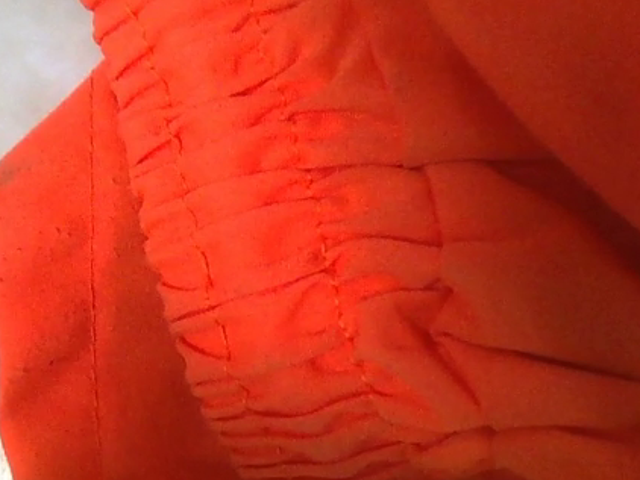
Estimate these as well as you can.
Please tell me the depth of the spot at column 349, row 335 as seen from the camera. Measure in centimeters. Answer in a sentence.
Measured from the camera, the spot at column 349, row 335 is 8.2 cm away.
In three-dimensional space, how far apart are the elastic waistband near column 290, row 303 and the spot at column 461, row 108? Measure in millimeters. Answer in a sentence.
The estimated distance from the spot at column 461, row 108 to the elastic waistband near column 290, row 303 is 34 mm.
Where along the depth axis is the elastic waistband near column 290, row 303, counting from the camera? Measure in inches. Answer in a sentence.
The distance from the camera to the elastic waistband near column 290, row 303 is 3.3 in.
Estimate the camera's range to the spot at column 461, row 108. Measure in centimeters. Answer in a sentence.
Seen from the camera, the spot at column 461, row 108 lies at a depth of 8.2 cm.
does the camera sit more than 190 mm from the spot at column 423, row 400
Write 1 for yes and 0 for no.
0
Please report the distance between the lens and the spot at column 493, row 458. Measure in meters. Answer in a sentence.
The estimated depth of the spot at column 493, row 458 from the camera is 0.079 m.
